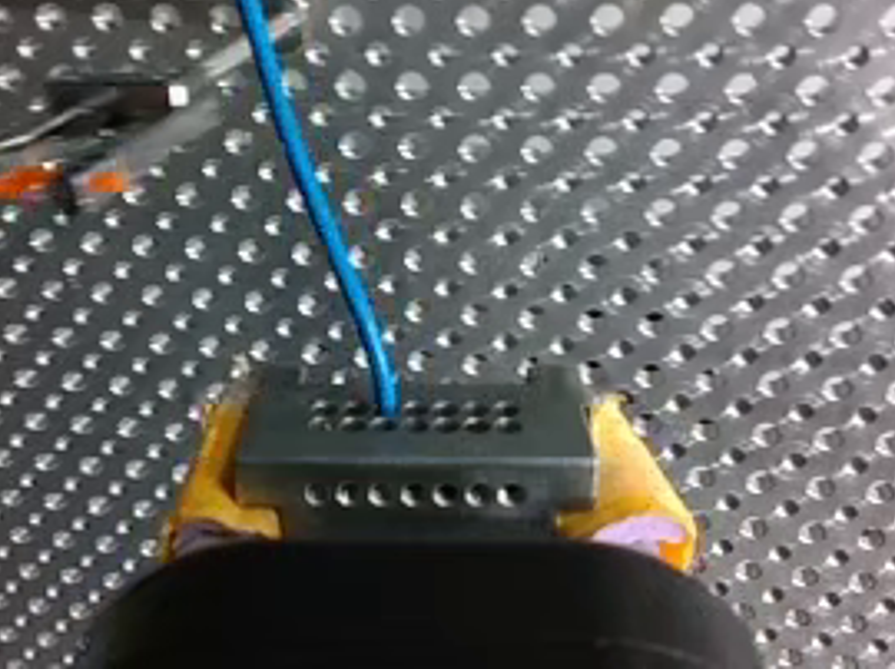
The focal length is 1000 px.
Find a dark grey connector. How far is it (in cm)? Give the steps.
Location: (416, 438)
Edges: (233, 451), (595, 455)
Span in the image = √((595 − 233)² + (455 − 451)²) = 362 px
Physical span ≈ 4.1 cm
Distance from the camera = focal length × physical span / span in the image = 1000 × 4.1 / 362 = 11.3 cm
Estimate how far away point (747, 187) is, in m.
0.311
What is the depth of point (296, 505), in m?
0.115
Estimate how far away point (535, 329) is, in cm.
34.7
